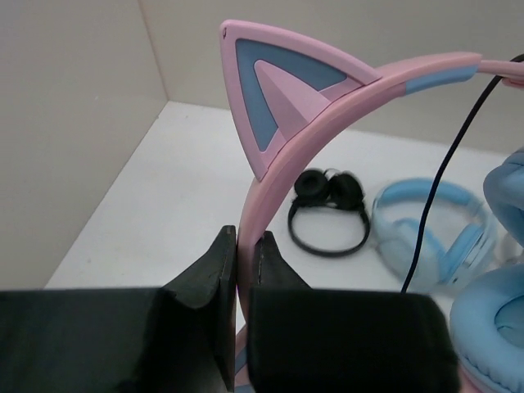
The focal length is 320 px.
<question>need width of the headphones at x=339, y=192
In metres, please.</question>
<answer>0.144</answer>
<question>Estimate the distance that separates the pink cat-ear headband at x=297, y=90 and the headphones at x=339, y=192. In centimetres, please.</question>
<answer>51.5</answer>
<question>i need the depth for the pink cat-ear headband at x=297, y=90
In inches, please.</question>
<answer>4.1</answer>
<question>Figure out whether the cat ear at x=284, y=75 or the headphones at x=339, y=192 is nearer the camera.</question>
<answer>cat ear</answer>
